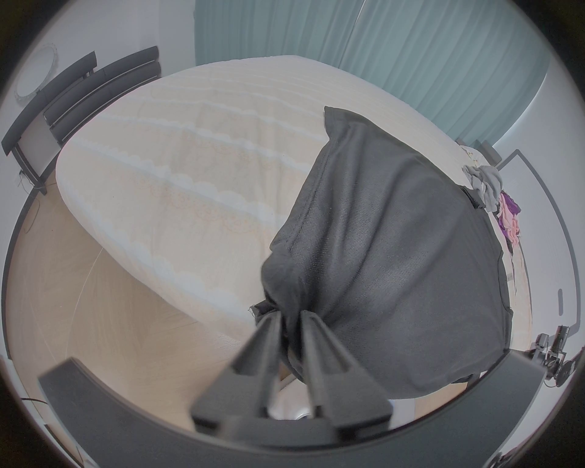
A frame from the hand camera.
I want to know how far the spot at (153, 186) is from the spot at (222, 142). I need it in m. 0.090m.
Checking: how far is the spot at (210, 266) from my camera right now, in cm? 10.6cm.
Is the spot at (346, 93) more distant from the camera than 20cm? Yes.
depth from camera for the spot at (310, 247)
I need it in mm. 118mm.
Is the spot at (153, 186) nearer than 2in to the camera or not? No.
